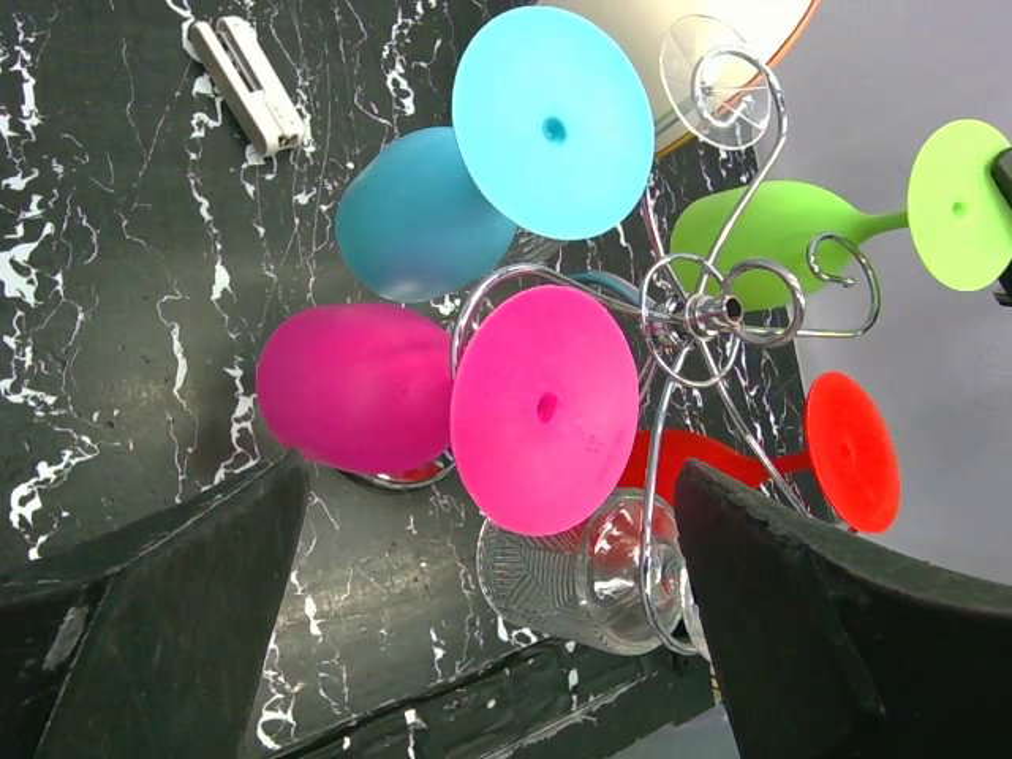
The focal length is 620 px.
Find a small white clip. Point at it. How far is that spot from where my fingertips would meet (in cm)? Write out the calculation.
Where the fingertips would meet: pixel (487, 462), depth ≈ 14.9 cm
Small white clip: pixel (230, 54), depth ≈ 46.7 cm
Forward = object depth − fingertip depth = 46.7 − 14.9 = 31.8 cm
Right of the fingertips ≈ -20.0 cm
Down from the fingertips ≈ -27.0 cm
Total distance = √(forward² + right² + down²) = √(31.8² + (-20.0)² + (-27.0)²) = 46.3 cm
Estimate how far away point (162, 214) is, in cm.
44.8
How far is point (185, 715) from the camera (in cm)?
9.2
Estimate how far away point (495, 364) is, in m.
0.17
